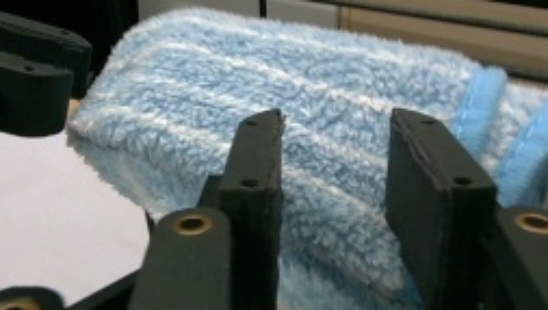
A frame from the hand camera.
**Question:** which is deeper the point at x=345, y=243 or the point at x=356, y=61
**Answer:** the point at x=356, y=61

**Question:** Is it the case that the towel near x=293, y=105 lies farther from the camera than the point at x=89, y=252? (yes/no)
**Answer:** no

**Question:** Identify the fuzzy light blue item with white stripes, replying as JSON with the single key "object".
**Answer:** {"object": "cloth"}

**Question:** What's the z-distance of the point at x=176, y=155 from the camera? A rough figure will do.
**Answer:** 15 centimetres

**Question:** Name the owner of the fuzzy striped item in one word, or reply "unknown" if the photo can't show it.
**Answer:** Unknown

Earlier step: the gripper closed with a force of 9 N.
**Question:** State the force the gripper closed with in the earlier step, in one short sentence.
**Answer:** The gripper closed with a force of 9 N.

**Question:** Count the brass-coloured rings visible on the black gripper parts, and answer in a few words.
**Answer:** Three brass-coloured rings

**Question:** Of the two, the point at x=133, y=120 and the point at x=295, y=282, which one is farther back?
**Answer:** the point at x=133, y=120

